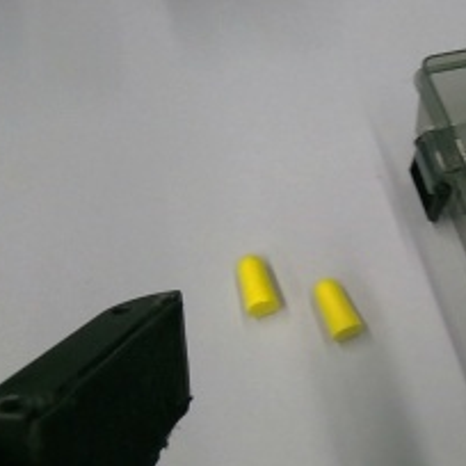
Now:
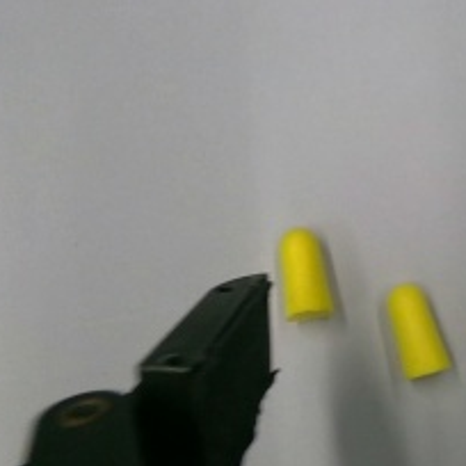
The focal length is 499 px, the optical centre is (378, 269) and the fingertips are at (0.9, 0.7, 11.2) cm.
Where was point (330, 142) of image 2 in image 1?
[264, 199]
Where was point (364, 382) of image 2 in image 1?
[306, 349]
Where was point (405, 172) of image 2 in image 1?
[317, 211]
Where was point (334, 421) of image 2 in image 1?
[288, 379]
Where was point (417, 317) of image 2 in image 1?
[334, 294]
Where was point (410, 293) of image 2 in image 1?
[328, 284]
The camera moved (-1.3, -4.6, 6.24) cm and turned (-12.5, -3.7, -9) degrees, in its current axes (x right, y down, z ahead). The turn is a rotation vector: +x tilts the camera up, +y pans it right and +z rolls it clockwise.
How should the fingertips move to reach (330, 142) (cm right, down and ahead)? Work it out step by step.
Match in image 1: (264, 199)
Lens distortion: small
Without the rotation = (264, 199) rotated by (12.5, 3.7, 9) degrees = (313, 69)
Shift in y = 69 - 142 = -73 px
Pixels from centre = 69 - 269 = -200 px
Depth = (focal length * move down - pixels from centre * move ahead) / shift = (499 * (-4.6) - (-200) * 6.24) / (-73) = (-2295.4 - (-1248)) / (-73) = -1047.4 / (-73) = 14.3 cm
Right of the camera = (x - centre x) * depth / focal length = (330 - 378) * 14.3 / 499 = -1.4 cm
Down from the camera = (y - centre y) * depth / focal length = (142 - 269) * 14.3 / 499 = -3.6 cm
Offset = (right, down, depth) - fingertips = (-1.4, -3.6, 14.3) - (0.9, 0.7, 11.2) = (-2.3, -4.3, 3.1) cm
Between the fingers? no
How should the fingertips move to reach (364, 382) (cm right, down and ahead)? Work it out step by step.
Match in image 1: (306, 349)
Lens distortion: small
Without the rotation = (306, 349) rotated by (12.5, 3.7, 9) degrees = (336, 230)
Shift in y = 230 - 382 = -152 px
Pixels from centre = 230 - 269 = -39 px
Depth = (focal length * move down - pixels from centre * move ahead) / shift = (499 * (-4.6) - (-39) * 6.24) / (-152) = (-2295.4 - (-243.36)) / (-152) = -2052.04 / (-152) = 13.5 cm
Right of the camera = (x - centre x) * depth / focal length = (364 - 378) * 13.5 / 499 = -0.4 cm
Down from the camera = (y - centre y) * depth / focal length = (382 - 269) * 13.5 / 499 = 3.1 cm
Offset = (right, down, depth) - fingertips = (-0.4, 3.1, 13.5) - (0.9, 0.7, 11.2) = (-1.3, 2.4, 2.3) cm
Between the fingers? no
